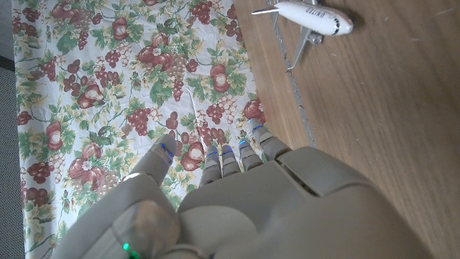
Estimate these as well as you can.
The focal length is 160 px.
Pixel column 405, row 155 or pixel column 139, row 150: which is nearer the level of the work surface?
pixel column 405, row 155
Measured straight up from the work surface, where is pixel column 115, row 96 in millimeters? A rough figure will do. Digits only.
474
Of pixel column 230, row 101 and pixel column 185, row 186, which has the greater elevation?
pixel column 185, row 186
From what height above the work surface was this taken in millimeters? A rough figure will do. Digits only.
119
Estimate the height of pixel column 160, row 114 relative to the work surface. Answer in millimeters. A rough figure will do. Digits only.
331
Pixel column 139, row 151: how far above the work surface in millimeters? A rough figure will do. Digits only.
421
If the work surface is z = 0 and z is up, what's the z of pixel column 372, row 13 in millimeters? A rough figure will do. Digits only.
0
